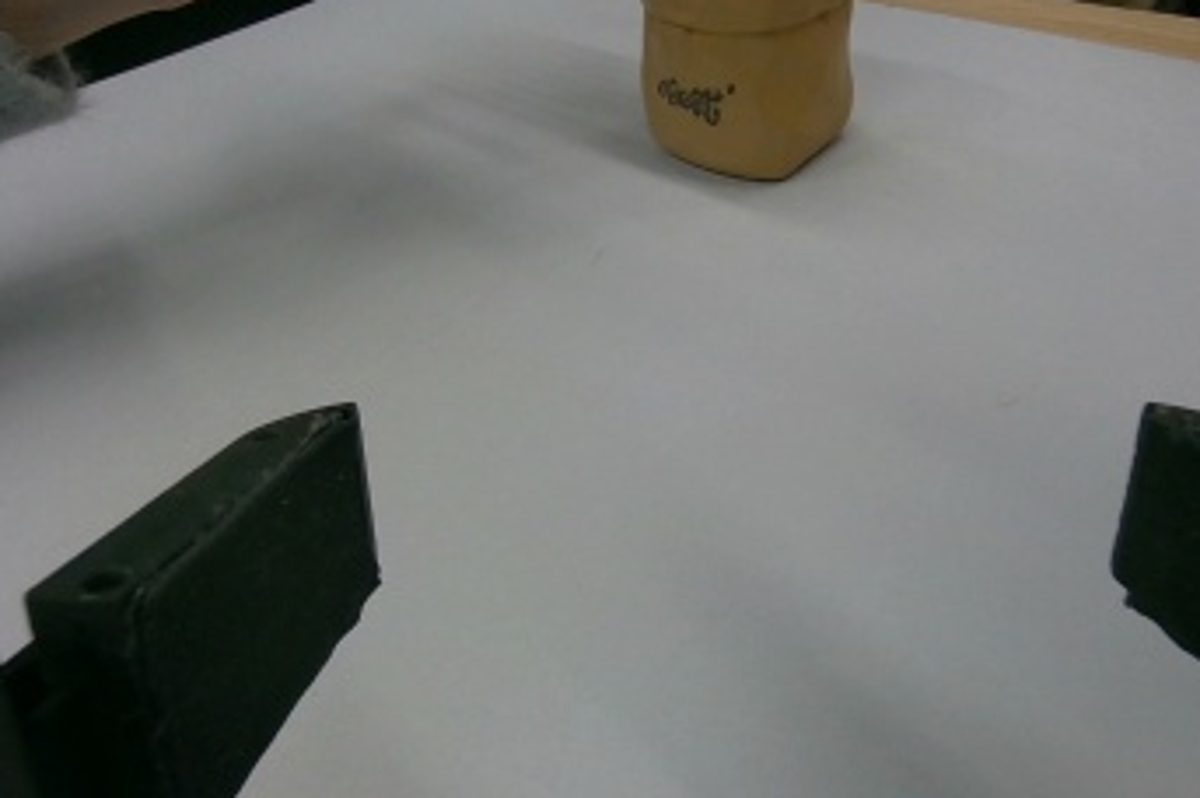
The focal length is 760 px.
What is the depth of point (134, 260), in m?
0.325
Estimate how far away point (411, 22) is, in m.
0.503
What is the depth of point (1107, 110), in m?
0.303
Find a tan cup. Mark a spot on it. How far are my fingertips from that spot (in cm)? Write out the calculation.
Where the fingertips would meet: at (733, 421), depth ≈ 11.2 cm
Tan cup: at (750, 89), depth ≈ 27.1 cm
Forward = object depth − fingertip depth = 27.1 − 11.2 = 15.9 cm
Right of the fingertips ≈ 1.9 cm
Down from the fingertips ≈ -10.9 cm
Distance = √(forward² + right² + down²) = √(15.9² + 1.9² + (-10.9)²) = 19.4 cm
